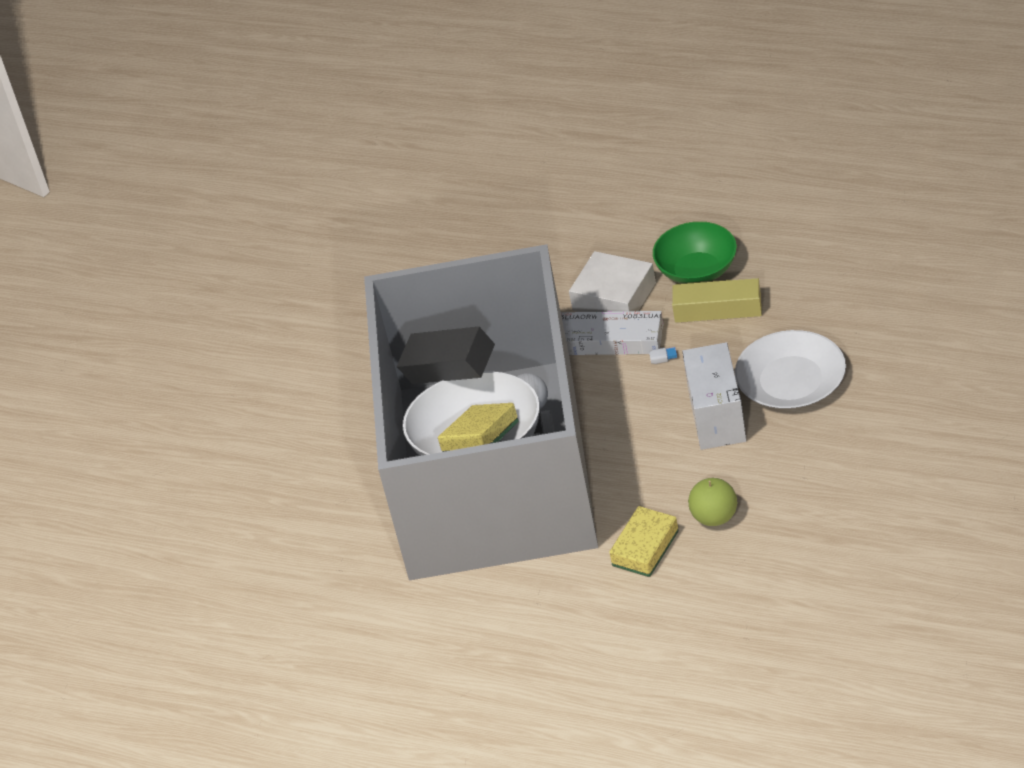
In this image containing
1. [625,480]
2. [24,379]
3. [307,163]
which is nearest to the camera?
[625,480]

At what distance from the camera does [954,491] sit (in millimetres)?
3628

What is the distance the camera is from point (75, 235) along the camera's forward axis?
4303 mm

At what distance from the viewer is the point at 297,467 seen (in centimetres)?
385.4

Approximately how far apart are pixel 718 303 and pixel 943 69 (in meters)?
0.640

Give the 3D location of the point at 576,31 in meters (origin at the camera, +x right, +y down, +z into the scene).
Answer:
(0.107, -0.583, 4.478)

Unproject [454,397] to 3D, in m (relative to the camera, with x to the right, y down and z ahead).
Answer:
(-0.079, 0.019, 3.719)

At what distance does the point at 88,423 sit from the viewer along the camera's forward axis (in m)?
3.987

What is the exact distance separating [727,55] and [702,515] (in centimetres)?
103.6

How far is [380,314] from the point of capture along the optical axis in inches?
149.98

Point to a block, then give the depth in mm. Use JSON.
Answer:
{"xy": [446, 355], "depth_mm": 3673}

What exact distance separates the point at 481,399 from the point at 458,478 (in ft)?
0.689

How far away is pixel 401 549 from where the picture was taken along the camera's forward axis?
362.3cm

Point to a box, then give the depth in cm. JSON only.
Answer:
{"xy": [612, 332], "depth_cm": 390.9}

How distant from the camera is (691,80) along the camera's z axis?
14.236 ft

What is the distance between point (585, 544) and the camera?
11.967 feet

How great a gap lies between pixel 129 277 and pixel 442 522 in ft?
2.847

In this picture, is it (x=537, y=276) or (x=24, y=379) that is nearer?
(x=537, y=276)

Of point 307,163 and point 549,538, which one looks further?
point 307,163
